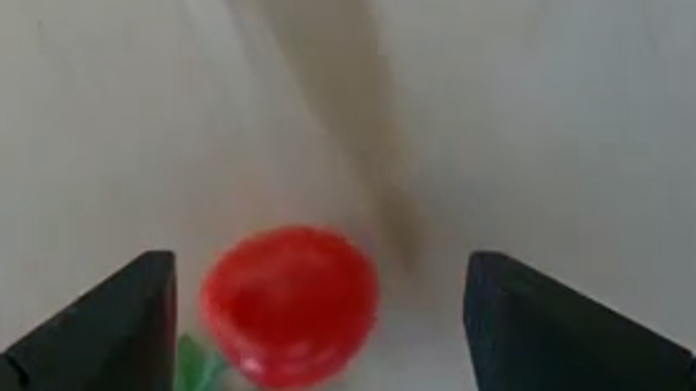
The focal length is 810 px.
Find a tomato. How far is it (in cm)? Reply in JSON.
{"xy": [289, 286], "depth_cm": 11.7}
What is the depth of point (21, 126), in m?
0.136
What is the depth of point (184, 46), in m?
0.135
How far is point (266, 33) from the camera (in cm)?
13.4
